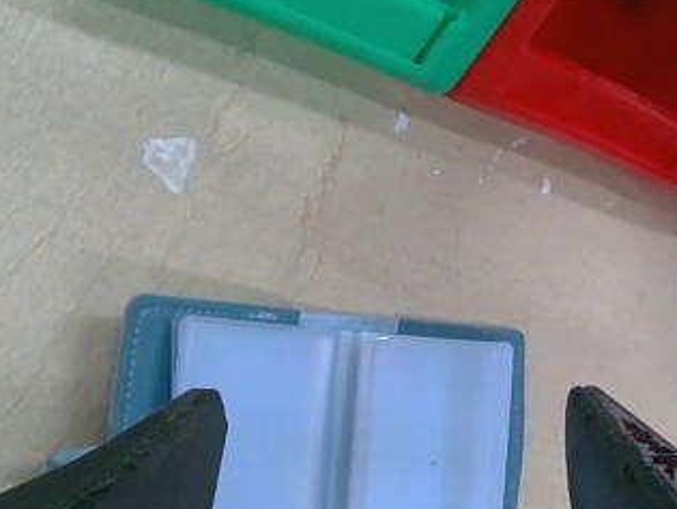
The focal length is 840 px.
- Depth estimate for the point at (x=170, y=501), please. (Unit: cm) No need to be exact. Number only.
= 12
- Checking: how far is the point at (x=173, y=1) from my camera right now, in cm? No need to be exact. Number only.
= 26
- how far away is the point at (x=637, y=353) from the camera in this shot
(Unit: cm) No need to be exact. Number only.
= 35
- What's the distance to the point at (x=357, y=488) from the camera position, in cm? No need to be exact. Number only.
= 27
- In terms of depth, which comes first from the camera: the point at (x=351, y=488) or the point at (x=553, y=147)?
= point at (x=351, y=488)
- How far from the camera would you say the point at (x=179, y=312) is, in cm? No need to be exact. Number only.
= 24
- how far is it the point at (x=179, y=312) to the point at (x=553, y=147)
(Unit: cm) No need to be exact. Number only.
= 17
